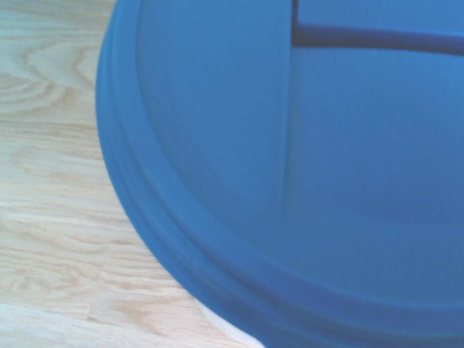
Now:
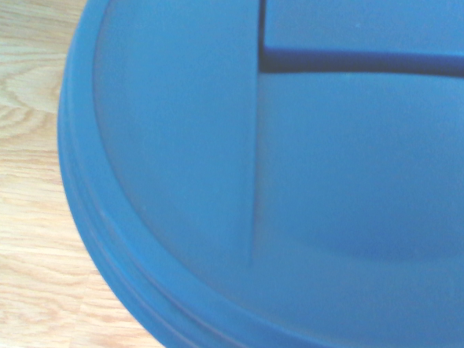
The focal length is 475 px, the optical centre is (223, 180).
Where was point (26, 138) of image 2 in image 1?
[47, 111]
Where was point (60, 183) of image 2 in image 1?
[82, 155]
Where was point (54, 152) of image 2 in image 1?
[75, 125]
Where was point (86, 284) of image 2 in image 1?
[106, 253]
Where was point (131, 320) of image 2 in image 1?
[151, 286]
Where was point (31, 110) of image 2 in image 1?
[52, 84]
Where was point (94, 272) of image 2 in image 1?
[115, 241]
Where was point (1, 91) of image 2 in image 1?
[22, 65]
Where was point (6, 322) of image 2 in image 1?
[28, 287]
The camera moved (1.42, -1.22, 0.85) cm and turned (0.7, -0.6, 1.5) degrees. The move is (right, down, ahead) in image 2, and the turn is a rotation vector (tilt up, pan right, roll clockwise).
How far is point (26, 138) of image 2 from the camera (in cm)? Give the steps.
Same point in image 1: (47, 111)
Lens distortion: small
Without the rotation = (47, 111) rotated by (-0.7, 0.6, -1.5) degrees = (51, 122)
Disparity in x = 51 − 26 = 25 px
Pixels from centre = 51 − 223 = -172 px
Depth = (focal length × move right − pixels from centre × move ahead) ÷ disparity = (475 × 1.42 − (-172) × 0.85) ÷ 25 = (674.5 − (-146.2)) ÷ 25 = 820.7 ÷ 25 = 32.8 cm
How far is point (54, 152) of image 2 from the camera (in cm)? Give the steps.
Same point in image 1: (75, 125)
Lens distortion: small
Without the rotation = (75, 125) rotated by (-0.7, 0.6, -1.5) degrees = (79, 135)
Disparity in x = 79 − 54 = 25 px
Pixels from centre = 79 − 223 = -144 px
Depth = (focal length × move right − pixels from centre × move ahead) ÷ disparity = (475 × 1.42 − (-144) × 0.85) ÷ 25 = (674.5 − (-122.4)) ÷ 25 = 796.9 ÷ 25 = 31.9 cm
